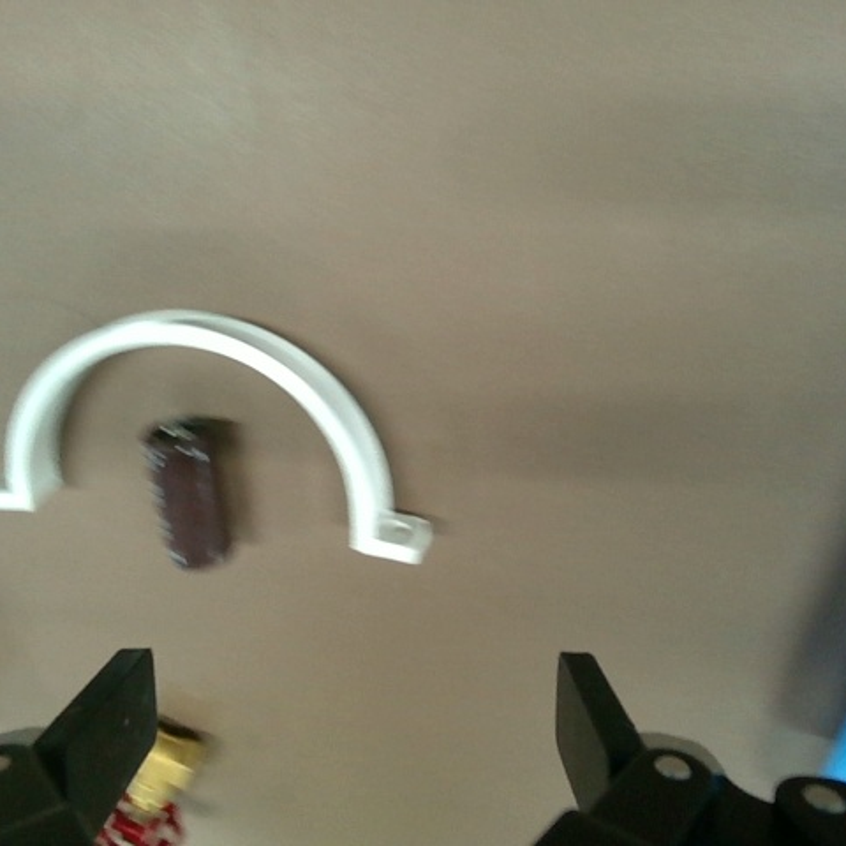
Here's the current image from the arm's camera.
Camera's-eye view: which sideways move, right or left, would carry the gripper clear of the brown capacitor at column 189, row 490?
right
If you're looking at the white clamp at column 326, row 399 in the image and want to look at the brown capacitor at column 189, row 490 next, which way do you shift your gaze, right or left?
left
